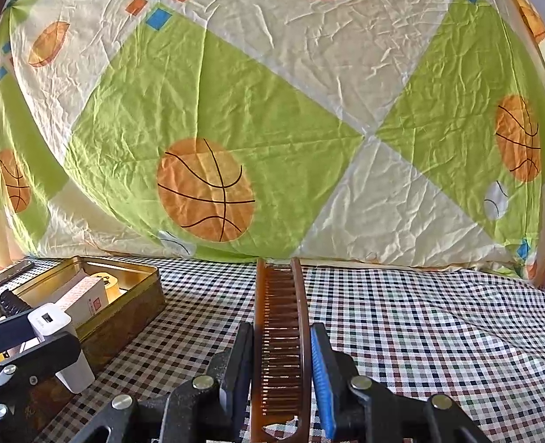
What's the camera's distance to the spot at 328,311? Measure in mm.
304 millimeters.
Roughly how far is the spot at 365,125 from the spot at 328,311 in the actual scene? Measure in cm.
25.9 centimeters.
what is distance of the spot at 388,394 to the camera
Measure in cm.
6.3 centimeters.
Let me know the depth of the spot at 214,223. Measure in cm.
40.0 centimeters.
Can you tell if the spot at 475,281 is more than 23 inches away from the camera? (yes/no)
No.
